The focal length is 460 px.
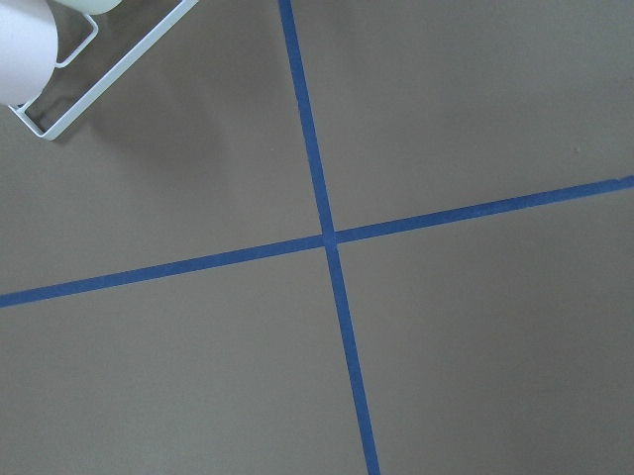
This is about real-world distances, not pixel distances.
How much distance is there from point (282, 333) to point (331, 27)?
0.246m

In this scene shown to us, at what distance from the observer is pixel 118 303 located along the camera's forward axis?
0.371 meters

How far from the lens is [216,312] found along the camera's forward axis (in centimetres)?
37.0

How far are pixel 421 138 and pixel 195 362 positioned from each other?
25.5 centimetres

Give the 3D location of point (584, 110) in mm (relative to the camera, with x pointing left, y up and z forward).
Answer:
(-211, 103, 363)

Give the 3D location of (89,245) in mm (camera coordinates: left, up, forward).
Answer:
(182, -5, 369)

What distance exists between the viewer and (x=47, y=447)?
0.375m

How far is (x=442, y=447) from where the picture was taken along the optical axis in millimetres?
373

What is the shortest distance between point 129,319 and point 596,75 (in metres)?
0.420

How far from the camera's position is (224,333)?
0.371m

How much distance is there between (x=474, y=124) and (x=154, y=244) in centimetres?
27.2

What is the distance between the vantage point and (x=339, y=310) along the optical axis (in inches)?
14.55

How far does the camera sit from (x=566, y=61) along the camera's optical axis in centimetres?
36.2

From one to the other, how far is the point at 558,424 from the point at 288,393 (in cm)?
21.9

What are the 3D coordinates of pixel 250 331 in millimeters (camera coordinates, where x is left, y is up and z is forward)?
(54, -73, 371)

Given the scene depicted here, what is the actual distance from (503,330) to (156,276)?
0.282 m

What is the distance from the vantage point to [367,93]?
1.193ft

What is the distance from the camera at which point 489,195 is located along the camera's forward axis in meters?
0.366
